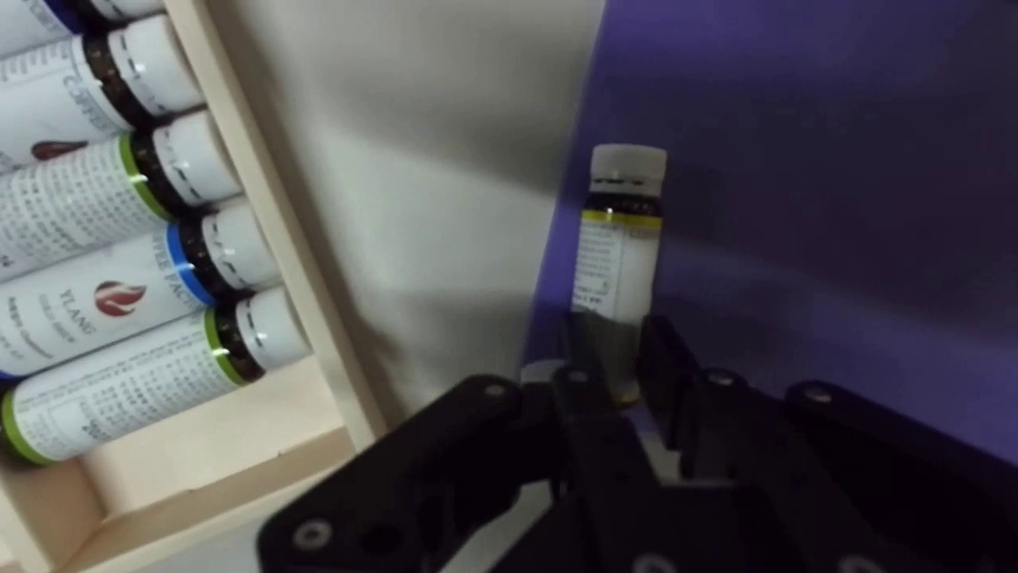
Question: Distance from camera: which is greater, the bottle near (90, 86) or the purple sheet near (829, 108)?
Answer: the purple sheet

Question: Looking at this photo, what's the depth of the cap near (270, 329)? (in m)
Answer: 0.154 m

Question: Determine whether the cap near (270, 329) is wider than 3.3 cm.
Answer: nope

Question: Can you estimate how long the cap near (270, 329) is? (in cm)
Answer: 2.1 cm

